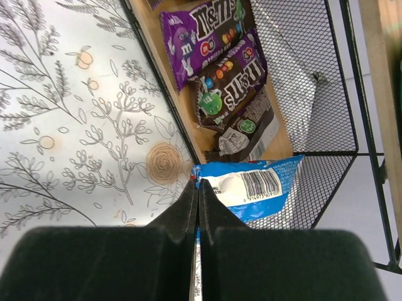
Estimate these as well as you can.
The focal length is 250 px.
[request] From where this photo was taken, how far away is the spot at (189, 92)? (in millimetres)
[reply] Maybe 223 mm.
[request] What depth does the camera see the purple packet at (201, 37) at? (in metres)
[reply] That's 0.211 m.
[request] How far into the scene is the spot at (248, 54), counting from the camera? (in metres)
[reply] I'd estimate 0.250 m.
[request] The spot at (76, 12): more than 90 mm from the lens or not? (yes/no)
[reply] Yes
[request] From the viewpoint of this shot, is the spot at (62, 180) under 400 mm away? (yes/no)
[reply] Yes
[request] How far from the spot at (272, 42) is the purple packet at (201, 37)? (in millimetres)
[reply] They're about 181 mm apart.
